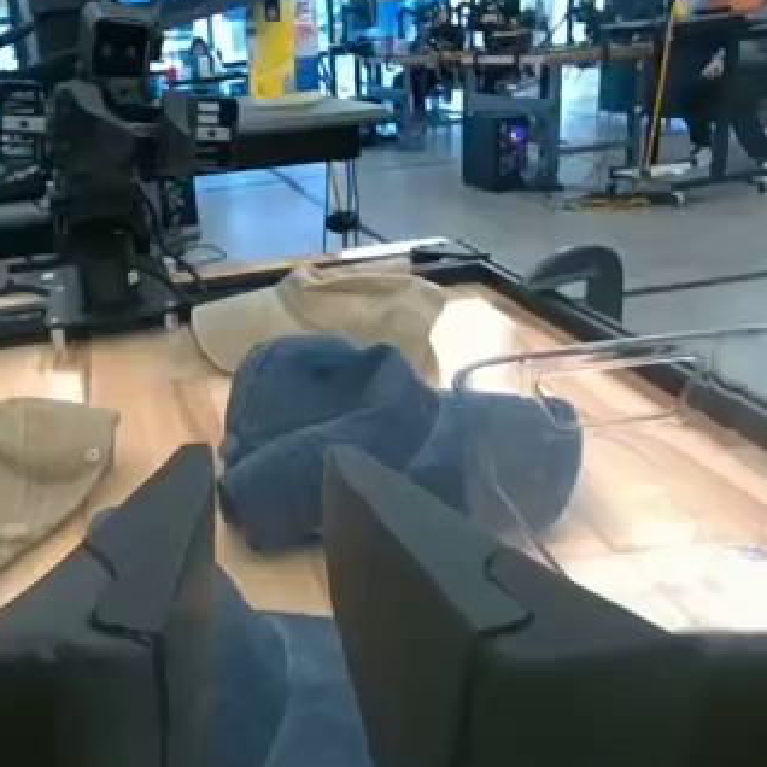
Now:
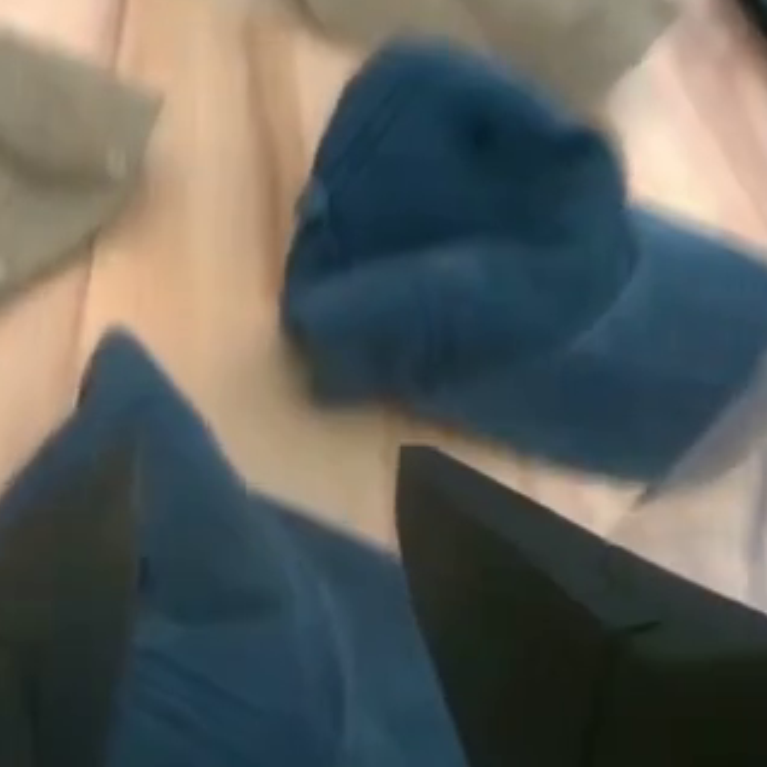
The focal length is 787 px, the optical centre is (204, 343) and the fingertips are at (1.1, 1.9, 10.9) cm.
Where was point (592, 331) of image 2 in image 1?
[421, 453]
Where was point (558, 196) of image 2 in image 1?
[375, 384]
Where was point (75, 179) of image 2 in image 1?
[67, 475]
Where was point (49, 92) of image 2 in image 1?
[43, 420]
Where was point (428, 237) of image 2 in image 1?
[303, 430]
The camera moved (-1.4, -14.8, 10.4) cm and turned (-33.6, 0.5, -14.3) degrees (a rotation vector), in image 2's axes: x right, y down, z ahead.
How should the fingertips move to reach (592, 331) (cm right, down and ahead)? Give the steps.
In image 1: (421, 453)
Lens distortion: small
Without the rotation = (421, 453) rotated by (33.6, -0.5, 14.3) degrees = (455, 28)
Parallax in y = 28 - 331 = -303 px
Pixels from centre = 28 - 343 = -315 px
Depth = (focal length · move down - pixels from centre · move ahead) / parallax = (787 · (-14.8) - (-315) · 10.4) / (-303) = (-11647.6 - (-3276)) / (-303) = -8371.6 / (-303) = 27.6 cm
Right of the camera = (x - centre x) · depth / focal length = (592 - 204) · 27.6 / 787 = 13.6 cm
Down from the camera = (y - centre y) · depth / focal length = (331 - 343) · 27.6 / 787 = -0.4 cm
Offset = (right, down, depth) - fingertips = (13.6, -0.4, 27.6) - (1.1, 1.9, 10.9) = (12.5, -2.3, 16.7) cm
If I closed now, would that point be between the fingertips? no
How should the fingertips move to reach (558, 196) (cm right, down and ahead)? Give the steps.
In image 1: (375, 384)
Lens distortion: small
Without the rotation = (375, 384) rotated by (33.6, -0.5, 14.3) degrees = (438, -66)
Parallax in y = -66 - 196 = -262 px
Pixels from centre = -66 - 343 = -409 px
Depth = (focal length · move down - pixels from centre · move ahead) / parallax = (787 · (-14.8) - (-409) · 10.4) / (-262) = (-11647.6 - (-4253.6)) / (-262) = -7394 / (-262) = 28.2 cm
Right of the camera = (x - centre x) · depth / focal length = (558 - 204) · 28.2 / 787 = 12.7 cm
Down from the camera = (y - centre y) · depth / focal length = (196 - 343) · 28.2 / 787 = -5.3 cm
Offset = (right, down, depth) - fingertips = (12.7, -5.3, 28.2) - (1.1, 1.9, 10.9) = (11.6, -7.2, 17.3) cm
If I closed now, would that point be between the fingertips? no
